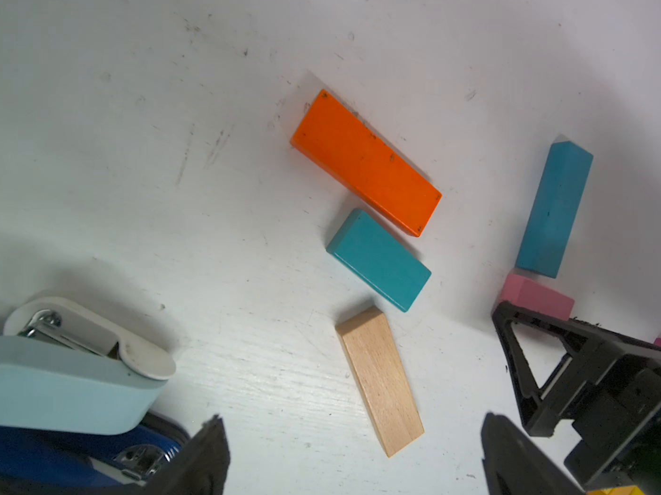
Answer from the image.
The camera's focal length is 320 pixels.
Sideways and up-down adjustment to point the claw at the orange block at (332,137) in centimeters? 1.5 to the left, then 6.4 up
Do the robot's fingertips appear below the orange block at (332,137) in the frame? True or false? True
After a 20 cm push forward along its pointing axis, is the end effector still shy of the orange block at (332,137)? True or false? False
